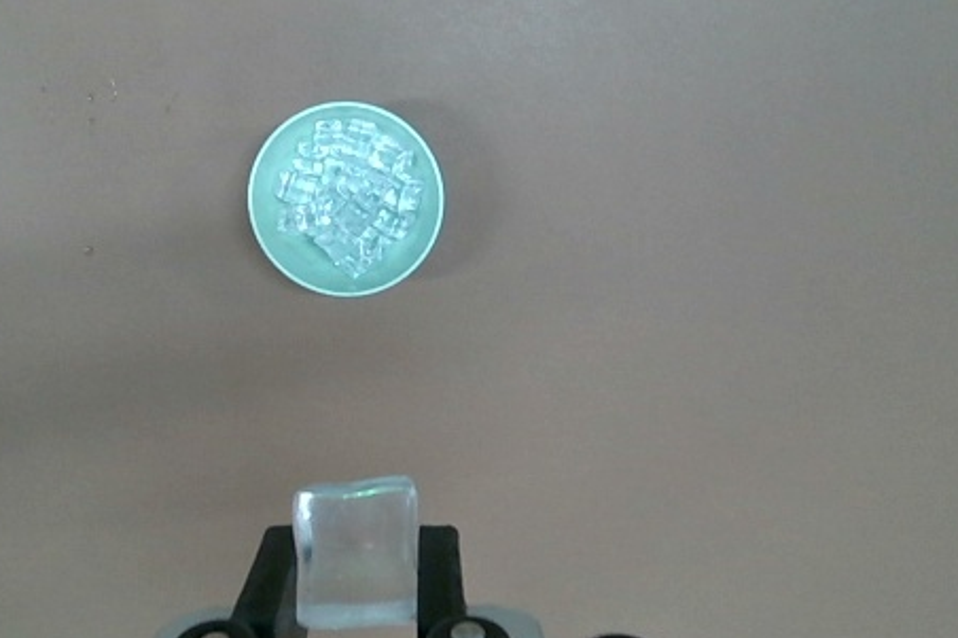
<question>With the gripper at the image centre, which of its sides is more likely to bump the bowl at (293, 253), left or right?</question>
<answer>left</answer>
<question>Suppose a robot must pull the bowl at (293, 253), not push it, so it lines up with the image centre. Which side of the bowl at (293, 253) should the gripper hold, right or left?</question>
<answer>right</answer>
